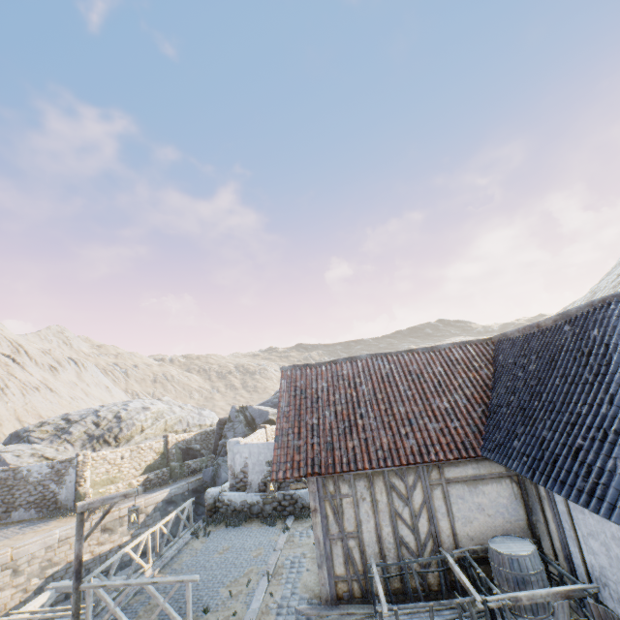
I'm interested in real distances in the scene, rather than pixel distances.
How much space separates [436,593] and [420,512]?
65.4 inches

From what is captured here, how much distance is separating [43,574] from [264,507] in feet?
35.7

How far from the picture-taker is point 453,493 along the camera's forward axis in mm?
7699

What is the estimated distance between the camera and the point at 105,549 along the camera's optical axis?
1645 centimetres

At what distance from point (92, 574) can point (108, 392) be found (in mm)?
86470

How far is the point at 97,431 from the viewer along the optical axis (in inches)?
1065

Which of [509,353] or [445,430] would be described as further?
[509,353]

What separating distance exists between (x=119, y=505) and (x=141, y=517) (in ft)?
5.05

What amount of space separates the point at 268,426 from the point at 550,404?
17.9 m

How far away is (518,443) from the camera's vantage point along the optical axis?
21.7ft

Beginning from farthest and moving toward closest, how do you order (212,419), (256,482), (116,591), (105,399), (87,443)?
(105,399), (212,419), (87,443), (256,482), (116,591)

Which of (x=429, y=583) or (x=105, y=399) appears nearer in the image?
(x=429, y=583)

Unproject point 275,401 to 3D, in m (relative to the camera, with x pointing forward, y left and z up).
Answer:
(29.52, 3.27, -8.72)

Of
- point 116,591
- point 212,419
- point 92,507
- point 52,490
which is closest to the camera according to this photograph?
point 92,507

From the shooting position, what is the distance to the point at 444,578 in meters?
7.28

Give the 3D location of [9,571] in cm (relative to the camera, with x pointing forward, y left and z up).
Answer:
(1339, 1299, -1128)

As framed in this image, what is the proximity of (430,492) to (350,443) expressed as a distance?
2.25 metres

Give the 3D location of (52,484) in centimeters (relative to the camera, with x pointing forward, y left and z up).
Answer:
(1869, 1550, -1054)

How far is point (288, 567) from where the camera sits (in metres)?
9.42

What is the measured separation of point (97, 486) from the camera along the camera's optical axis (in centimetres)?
1962

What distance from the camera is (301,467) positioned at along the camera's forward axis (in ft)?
26.8

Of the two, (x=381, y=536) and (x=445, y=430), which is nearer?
(x=381, y=536)

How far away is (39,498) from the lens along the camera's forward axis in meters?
18.5
